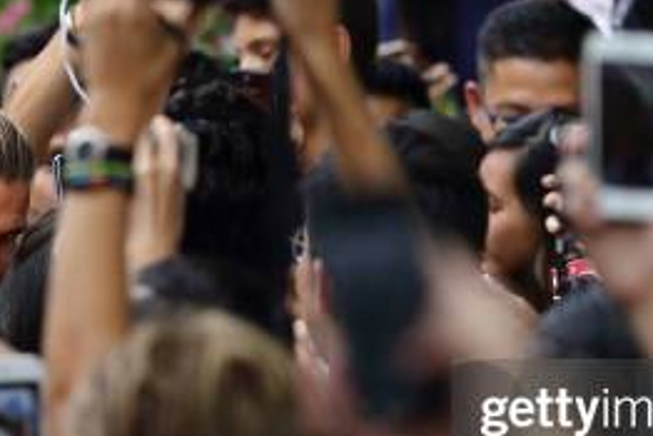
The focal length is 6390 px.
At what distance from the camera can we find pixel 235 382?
6487mm

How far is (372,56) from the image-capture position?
13284 mm

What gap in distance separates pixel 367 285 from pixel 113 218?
147 cm

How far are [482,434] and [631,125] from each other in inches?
61.7

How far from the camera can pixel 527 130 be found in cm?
1290

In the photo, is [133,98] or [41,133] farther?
[41,133]

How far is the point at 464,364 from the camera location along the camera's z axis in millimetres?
7120

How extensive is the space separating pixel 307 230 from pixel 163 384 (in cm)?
282

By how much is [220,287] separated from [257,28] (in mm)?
5817

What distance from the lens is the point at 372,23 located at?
512 inches

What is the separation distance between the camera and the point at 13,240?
1187 cm

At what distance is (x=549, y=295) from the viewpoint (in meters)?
12.1

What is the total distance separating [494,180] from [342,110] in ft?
17.7

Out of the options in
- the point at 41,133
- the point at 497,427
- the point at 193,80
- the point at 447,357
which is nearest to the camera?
the point at 447,357

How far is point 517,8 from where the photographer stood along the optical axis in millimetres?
14387

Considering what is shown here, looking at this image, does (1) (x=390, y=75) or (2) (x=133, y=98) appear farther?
(1) (x=390, y=75)

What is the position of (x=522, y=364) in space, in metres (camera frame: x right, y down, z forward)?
(0.21, 0.16, 6.93)

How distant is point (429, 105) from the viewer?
49.0ft

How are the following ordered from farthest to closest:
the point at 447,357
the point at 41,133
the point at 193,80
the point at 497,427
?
1. the point at 41,133
2. the point at 193,80
3. the point at 497,427
4. the point at 447,357

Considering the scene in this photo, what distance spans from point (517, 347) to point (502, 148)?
6.62 metres

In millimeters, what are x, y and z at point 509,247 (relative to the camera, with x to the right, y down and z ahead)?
(350, 57, 12212)

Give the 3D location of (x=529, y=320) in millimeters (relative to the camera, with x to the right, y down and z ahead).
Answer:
(347, 175, 10929)

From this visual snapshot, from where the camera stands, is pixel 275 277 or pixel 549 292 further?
pixel 549 292
